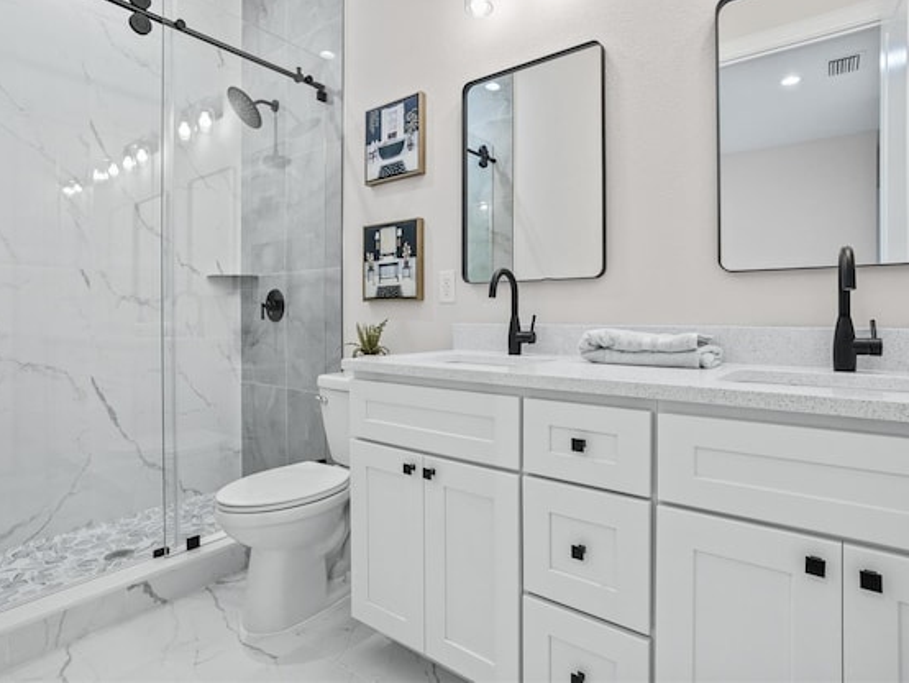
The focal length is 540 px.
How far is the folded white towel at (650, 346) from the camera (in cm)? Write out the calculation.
Edges: (579, 345), (721, 351)
True span ≈ 35.4 cm
Span in the image = √((721 - 579)² + (351 - 345)²) = 142 px
Depth = focal length × true span / span in the image = 540 × 35.4 / 142 = 134.6 cm
